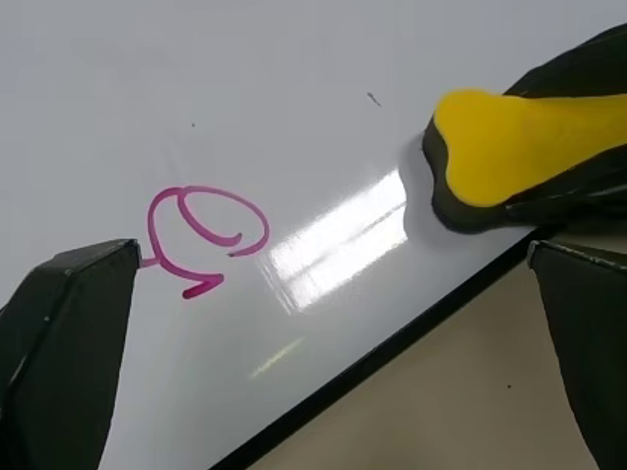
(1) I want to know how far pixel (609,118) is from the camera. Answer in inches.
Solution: Around 6.8 inches.
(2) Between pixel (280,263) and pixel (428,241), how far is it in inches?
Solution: Around 1.7 inches.
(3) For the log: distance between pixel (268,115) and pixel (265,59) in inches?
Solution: Around 0.8 inches.
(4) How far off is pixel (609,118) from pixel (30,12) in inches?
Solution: Around 6.9 inches.
